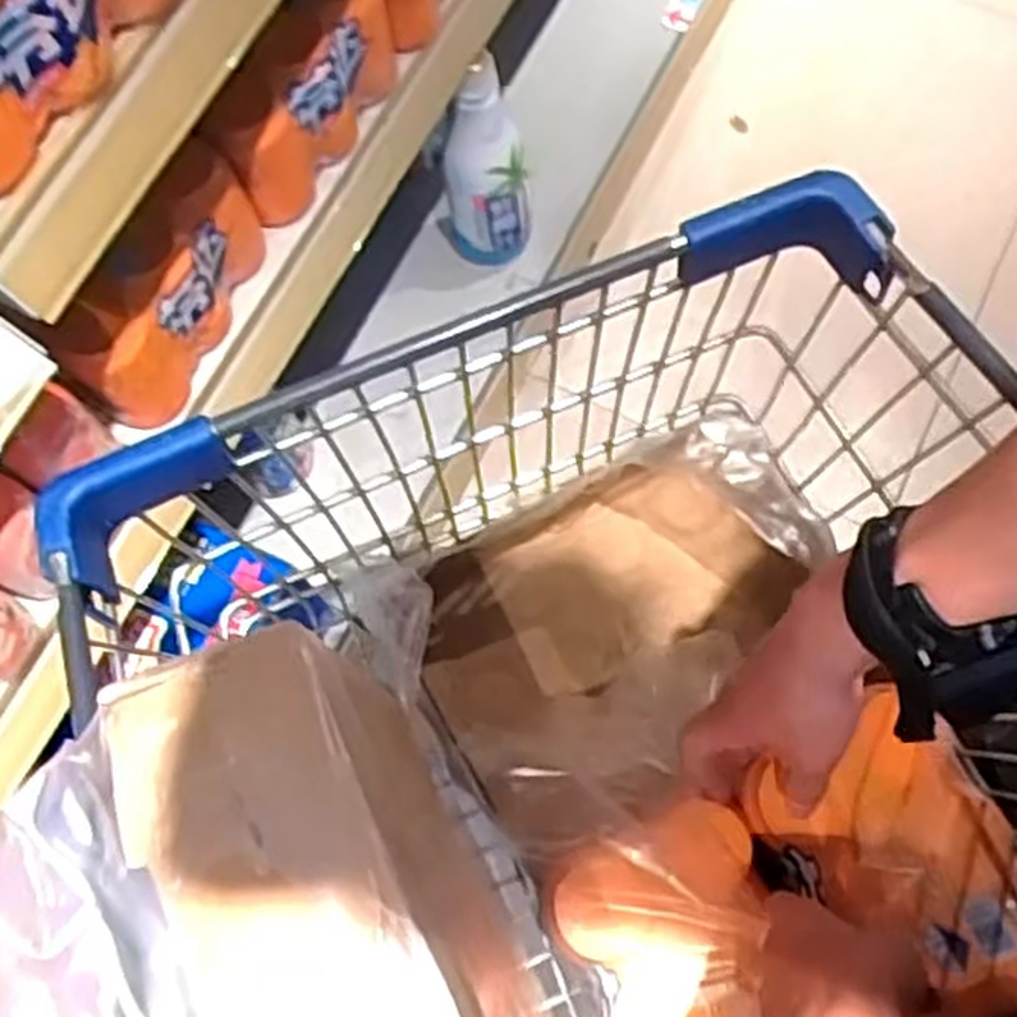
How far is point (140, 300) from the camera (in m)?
0.748
